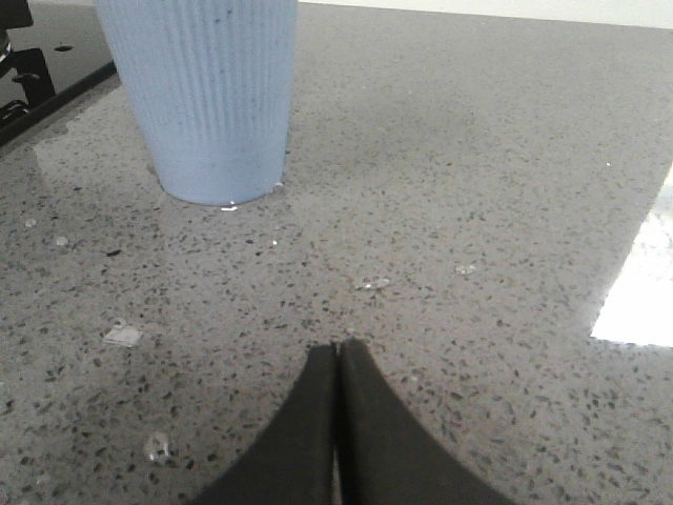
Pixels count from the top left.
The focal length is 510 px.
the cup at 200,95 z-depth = 18.5 centimetres
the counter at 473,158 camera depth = 26.8 centimetres
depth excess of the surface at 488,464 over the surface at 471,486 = 7.2 centimetres
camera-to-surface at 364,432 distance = 7.8 centimetres
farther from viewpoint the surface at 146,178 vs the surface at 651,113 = the surface at 651,113
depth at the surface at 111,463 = 13.1 centimetres
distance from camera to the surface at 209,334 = 16.6 centimetres
